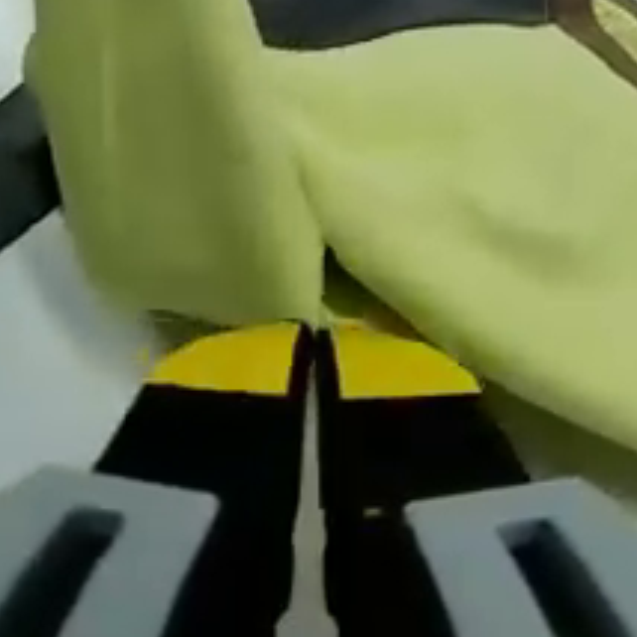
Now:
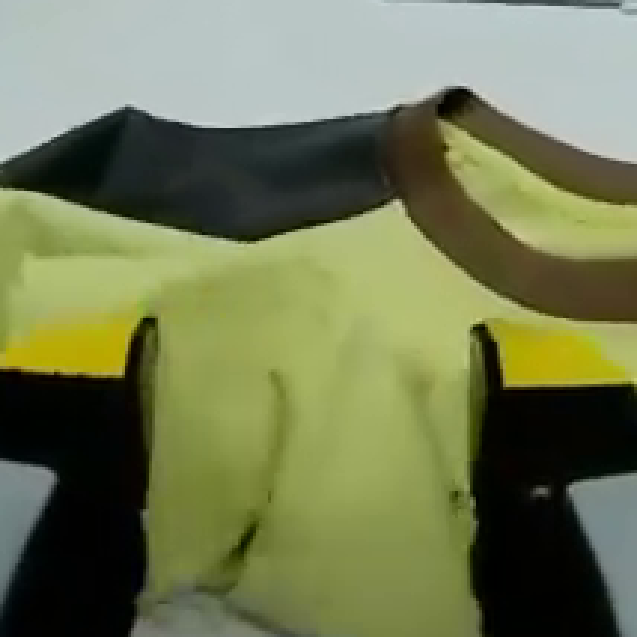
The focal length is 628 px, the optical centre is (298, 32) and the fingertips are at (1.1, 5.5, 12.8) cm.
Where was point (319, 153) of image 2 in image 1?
out of view
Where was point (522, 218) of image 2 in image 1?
out of view
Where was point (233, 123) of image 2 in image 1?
out of view
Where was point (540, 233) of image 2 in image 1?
out of view
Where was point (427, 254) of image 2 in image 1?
[571, 52]
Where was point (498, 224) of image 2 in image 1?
[622, 48]
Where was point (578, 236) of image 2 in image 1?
out of view
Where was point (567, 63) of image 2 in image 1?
out of view
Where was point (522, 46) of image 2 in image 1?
out of view
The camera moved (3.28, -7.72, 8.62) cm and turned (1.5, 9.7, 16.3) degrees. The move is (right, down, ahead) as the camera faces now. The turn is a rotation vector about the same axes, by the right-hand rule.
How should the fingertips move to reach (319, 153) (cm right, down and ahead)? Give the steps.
In image 1: out of view, so can't triangulate
Depth by eye ≈ 23.2 cm
Right of the camera = (x − centre x) × depth / focal length = (319 − 298) × 23.2 / 628 = 0.8 cm
Down from the camera = (y − centre y) × depth / focal length = (153 − 32) × 23.2 / 628 = 4.5 cm
Offset = (right, down, depth) − fingertips = (0.8, 4.5, 23.2) − (1.1, 5.5, 12.8) = (-0.3, -1.0, 10.4) cm
Between the fingers? no
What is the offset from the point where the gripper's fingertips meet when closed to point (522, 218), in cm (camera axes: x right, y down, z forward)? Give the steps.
In image 1: out of view, so can't triangulate
Depth by eye ≈ 17.3 cm
Right of the camera ≈ 6.7 cm
Down from the camera ≈ 5.5 cm
Offset = (right, down, depth) − fingertips = (6.7, 5.5, 17.3) − (1.1, 5.5, 12.8) = (5.6, 0.0, 4.5) cm
Between the fingers? no
